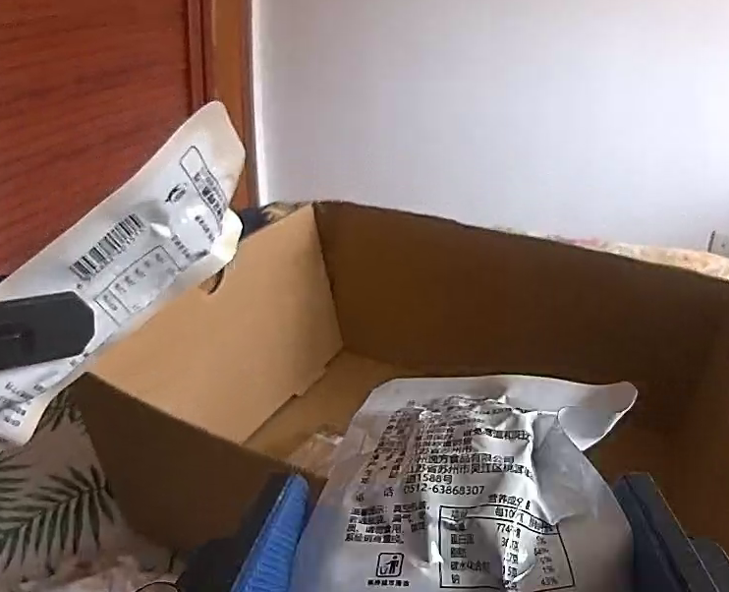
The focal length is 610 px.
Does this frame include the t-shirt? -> No.
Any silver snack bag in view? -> Yes.
